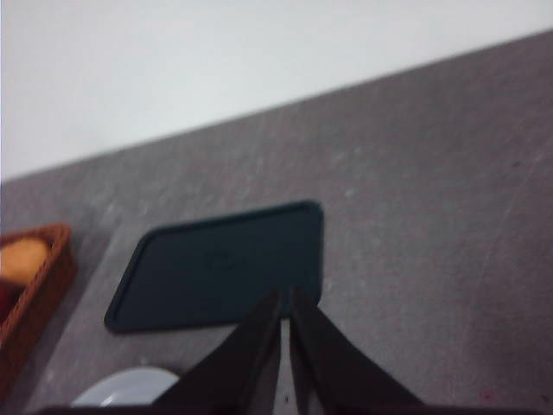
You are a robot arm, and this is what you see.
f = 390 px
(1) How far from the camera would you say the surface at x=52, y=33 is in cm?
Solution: 67.9
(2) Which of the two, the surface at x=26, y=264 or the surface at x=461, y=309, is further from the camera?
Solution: surface at x=26, y=264
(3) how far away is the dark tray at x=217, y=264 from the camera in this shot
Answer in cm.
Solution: 47.8
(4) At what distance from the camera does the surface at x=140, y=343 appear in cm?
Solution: 43.6
